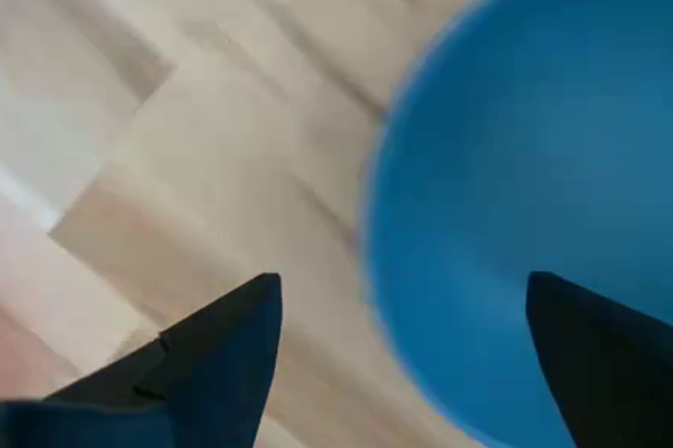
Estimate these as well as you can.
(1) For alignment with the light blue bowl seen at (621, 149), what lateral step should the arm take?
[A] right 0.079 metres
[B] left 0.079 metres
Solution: A
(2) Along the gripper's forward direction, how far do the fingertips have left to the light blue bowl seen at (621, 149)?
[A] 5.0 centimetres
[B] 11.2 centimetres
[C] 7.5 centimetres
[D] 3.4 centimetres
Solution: C
